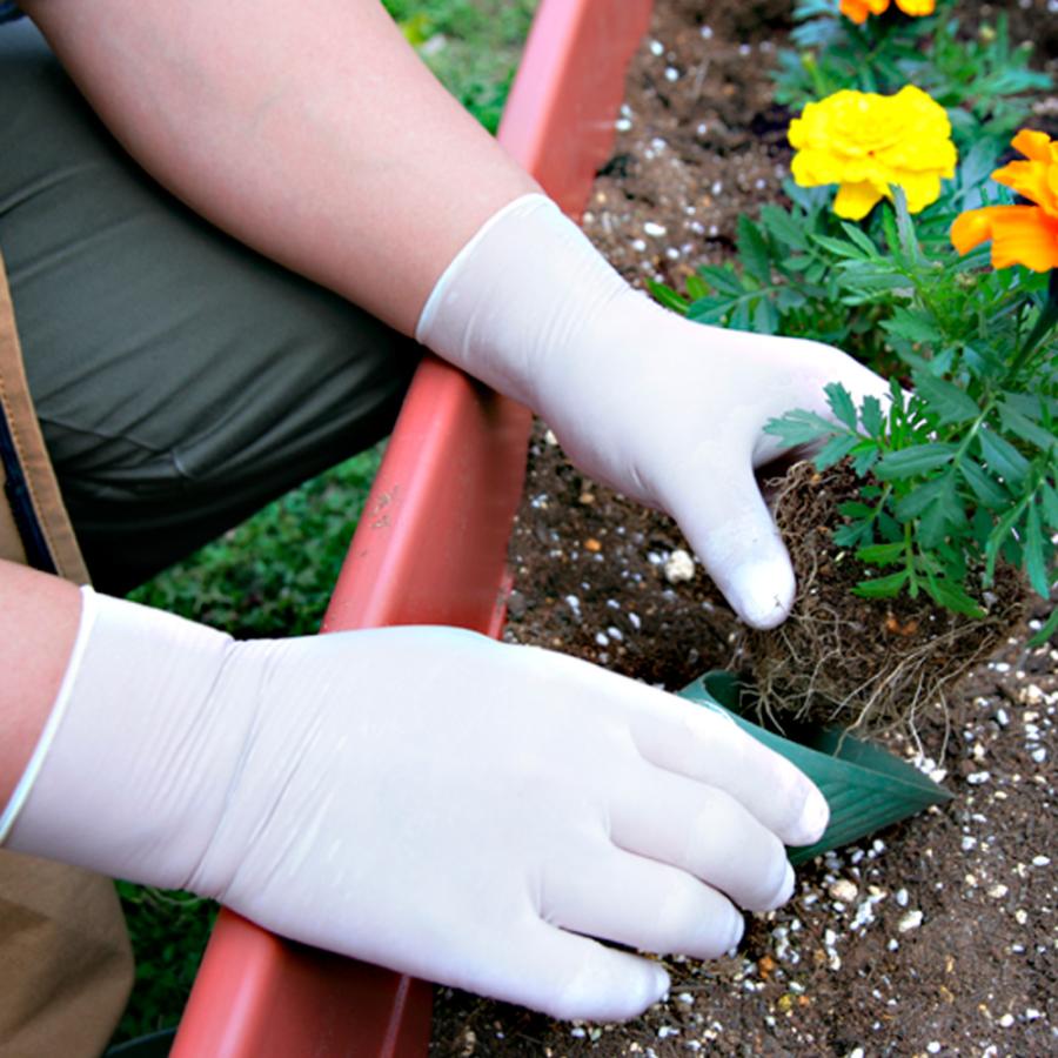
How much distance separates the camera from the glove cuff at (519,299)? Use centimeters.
~69.6 centimeters.

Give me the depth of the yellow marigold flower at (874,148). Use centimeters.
~67.7 centimeters.

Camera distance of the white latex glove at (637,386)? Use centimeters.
~68.3 centimeters.

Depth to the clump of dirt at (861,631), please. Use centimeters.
~64.3 centimeters.

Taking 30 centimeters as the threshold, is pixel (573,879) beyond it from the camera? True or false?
True.

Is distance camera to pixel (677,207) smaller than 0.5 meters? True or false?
False.

